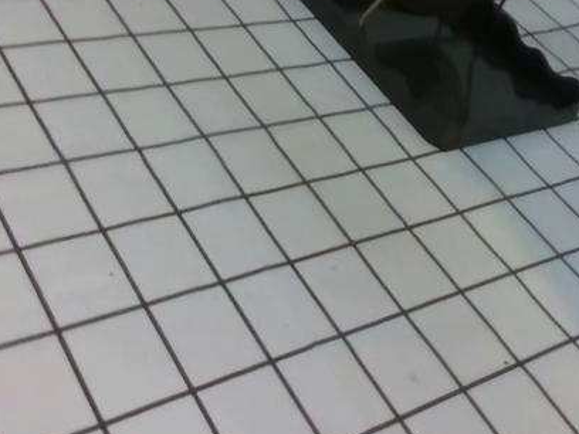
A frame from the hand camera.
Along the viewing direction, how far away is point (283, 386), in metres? It's about 0.384 metres away.
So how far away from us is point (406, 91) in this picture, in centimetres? It's about 55.9 centimetres away.
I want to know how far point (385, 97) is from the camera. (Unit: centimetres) Roughly 57.2 centimetres from the viewpoint.
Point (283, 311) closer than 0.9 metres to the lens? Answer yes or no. Yes
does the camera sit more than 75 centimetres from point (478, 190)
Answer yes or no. No
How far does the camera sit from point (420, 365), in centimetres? Somewhere near 41.4 centimetres.
